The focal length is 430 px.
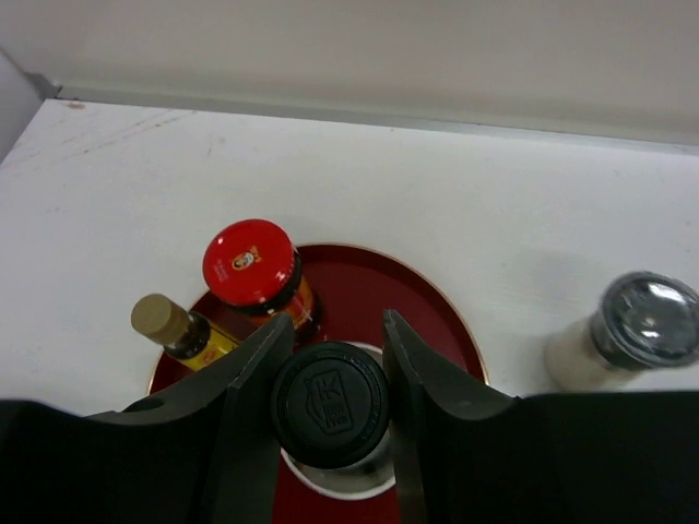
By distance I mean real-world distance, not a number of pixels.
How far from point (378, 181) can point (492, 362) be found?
9.02 inches

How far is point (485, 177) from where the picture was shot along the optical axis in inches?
18.56

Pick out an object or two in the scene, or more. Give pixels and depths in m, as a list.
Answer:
- red tray [443, 323]: 0.402 m

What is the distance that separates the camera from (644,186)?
444 millimetres

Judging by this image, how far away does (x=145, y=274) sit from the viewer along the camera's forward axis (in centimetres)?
47.0

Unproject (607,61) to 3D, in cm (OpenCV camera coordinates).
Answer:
(24.7, -19.6, 40.8)

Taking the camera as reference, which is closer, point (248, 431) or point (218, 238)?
point (248, 431)

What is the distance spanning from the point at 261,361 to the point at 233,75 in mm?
540

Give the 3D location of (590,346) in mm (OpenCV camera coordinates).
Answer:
(170, 57, 302)

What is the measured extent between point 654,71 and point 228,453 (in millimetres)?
504

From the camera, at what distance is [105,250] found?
1.608 feet

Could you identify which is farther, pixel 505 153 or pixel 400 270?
pixel 505 153

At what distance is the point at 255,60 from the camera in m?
0.518

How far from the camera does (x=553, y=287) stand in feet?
1.344

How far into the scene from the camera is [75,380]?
426 millimetres

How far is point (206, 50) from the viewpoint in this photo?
51.9cm

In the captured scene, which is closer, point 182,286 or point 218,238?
point 218,238

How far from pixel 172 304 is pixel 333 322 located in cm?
17.3
